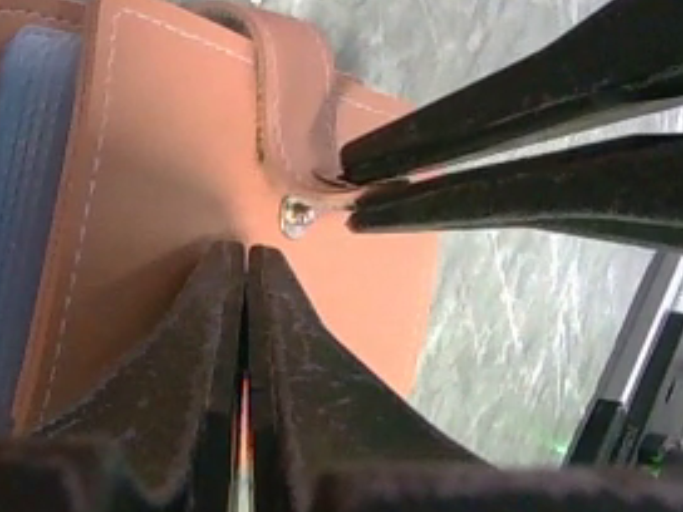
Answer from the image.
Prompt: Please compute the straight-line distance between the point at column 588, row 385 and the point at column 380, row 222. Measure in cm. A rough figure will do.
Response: 28

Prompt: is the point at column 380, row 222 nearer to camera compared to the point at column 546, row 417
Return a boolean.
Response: True

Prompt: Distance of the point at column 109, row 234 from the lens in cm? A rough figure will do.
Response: 13

